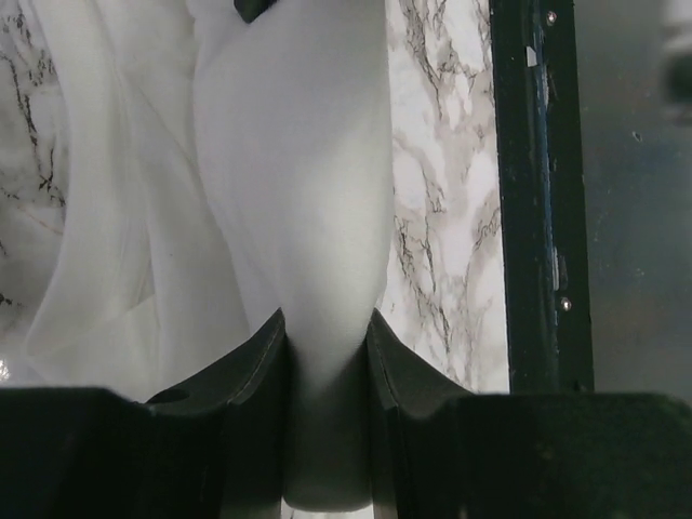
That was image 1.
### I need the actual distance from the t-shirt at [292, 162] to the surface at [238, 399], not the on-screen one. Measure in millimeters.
About 73 mm.

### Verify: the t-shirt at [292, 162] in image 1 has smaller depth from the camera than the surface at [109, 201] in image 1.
Yes.

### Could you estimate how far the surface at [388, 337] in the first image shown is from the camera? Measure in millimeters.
About 111 mm.

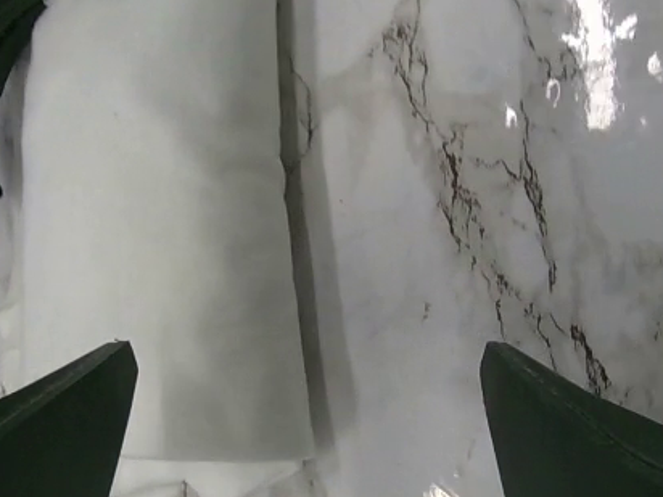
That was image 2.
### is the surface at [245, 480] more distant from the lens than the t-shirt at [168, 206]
Yes.

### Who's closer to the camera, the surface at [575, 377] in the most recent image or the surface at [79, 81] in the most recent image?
The surface at [575, 377] in the most recent image.

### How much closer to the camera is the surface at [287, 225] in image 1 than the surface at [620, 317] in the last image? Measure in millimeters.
27 mm.

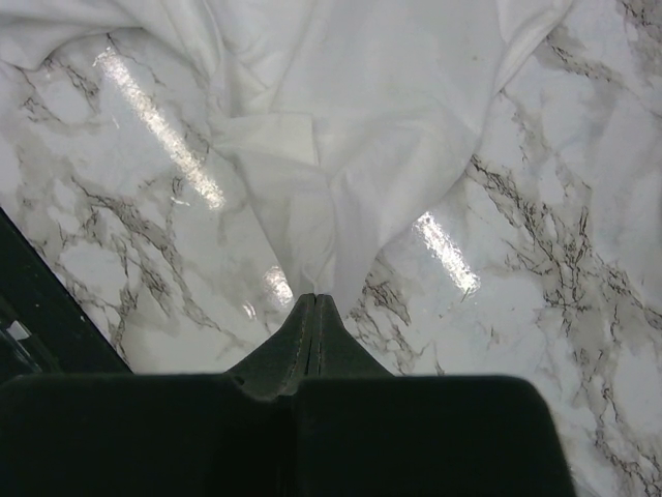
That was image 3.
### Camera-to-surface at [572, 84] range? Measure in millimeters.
About 281 mm.

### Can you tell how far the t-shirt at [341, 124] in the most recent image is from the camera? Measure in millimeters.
About 273 mm.

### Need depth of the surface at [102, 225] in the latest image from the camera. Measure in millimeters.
About 307 mm.

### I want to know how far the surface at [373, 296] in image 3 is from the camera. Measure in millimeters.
About 310 mm.

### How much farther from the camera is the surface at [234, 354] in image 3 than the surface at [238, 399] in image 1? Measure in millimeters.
250 mm.

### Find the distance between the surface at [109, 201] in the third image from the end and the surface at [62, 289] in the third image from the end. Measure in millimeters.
About 36 mm.

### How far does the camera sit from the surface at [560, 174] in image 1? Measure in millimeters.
About 359 mm.

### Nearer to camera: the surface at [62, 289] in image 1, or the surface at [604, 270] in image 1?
The surface at [62, 289] in image 1.

